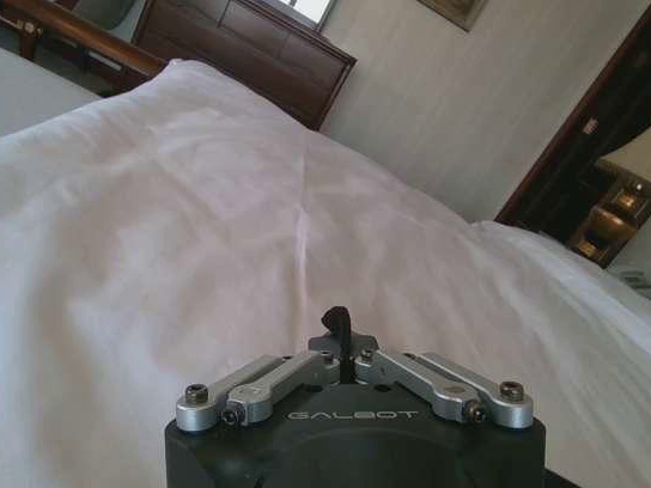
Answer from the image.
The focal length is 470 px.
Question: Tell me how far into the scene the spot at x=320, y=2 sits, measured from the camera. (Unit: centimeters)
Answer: ~291.8 centimeters

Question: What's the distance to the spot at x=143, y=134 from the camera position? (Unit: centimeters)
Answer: ~57.9 centimeters

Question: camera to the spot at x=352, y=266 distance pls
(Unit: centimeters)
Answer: ~51.8 centimeters

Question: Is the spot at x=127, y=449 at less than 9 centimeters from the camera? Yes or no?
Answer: no

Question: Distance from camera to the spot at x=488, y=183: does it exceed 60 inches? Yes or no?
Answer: yes

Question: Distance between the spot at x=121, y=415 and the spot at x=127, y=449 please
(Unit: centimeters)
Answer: ~1.8 centimeters

